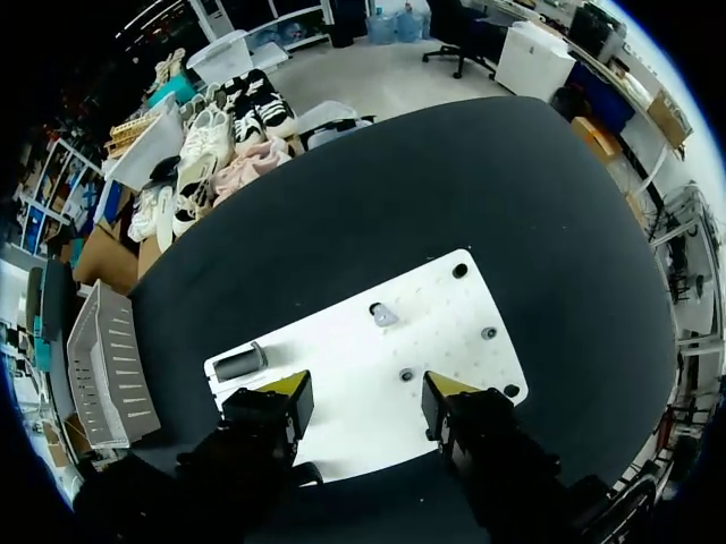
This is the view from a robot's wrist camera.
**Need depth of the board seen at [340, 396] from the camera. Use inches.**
7.5 in.

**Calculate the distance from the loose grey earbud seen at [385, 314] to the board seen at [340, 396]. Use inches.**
3.4 in.

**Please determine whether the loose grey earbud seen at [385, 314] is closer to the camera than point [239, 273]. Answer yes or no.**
Yes.

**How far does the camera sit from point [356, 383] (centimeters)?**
19.3 cm.

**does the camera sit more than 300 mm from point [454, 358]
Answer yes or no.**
No.

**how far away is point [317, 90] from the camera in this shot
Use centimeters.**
137.0 cm.

